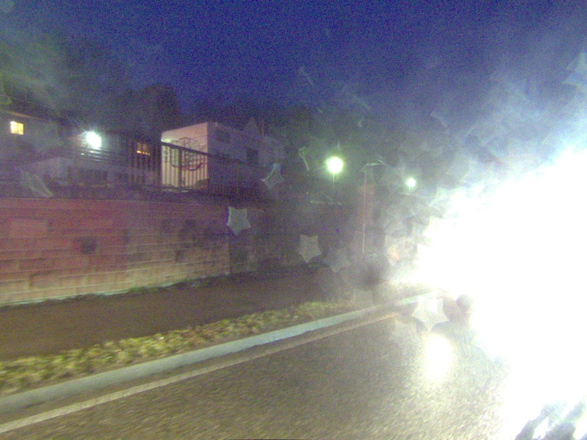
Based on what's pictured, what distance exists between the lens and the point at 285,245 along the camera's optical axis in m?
11.5

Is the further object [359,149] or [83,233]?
[359,149]

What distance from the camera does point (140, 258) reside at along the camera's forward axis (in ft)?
21.3

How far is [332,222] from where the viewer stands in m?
15.3

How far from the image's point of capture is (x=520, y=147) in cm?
2302

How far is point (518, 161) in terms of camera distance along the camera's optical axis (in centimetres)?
2315

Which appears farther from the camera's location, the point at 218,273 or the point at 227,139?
the point at 227,139

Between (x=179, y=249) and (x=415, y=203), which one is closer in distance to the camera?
(x=179, y=249)

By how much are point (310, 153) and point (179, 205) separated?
142 feet

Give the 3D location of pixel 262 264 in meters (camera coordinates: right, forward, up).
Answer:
(-0.88, 10.26, -1.21)

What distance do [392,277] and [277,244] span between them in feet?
12.3

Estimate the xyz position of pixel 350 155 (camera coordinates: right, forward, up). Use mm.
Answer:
(10035, 66026, 11123)

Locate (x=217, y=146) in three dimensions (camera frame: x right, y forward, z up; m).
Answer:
(-2.61, 12.23, 2.41)

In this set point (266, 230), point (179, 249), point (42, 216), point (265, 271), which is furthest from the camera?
point (266, 230)

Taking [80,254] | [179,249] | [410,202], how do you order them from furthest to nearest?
[410,202], [179,249], [80,254]

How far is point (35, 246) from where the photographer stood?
17.6ft

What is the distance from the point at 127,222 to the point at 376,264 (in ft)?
24.2

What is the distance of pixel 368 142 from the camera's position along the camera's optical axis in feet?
214

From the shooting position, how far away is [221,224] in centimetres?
880

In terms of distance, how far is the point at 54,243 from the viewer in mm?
5501

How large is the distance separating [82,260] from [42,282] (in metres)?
0.64

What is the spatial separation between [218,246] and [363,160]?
5851 centimetres

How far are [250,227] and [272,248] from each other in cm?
118
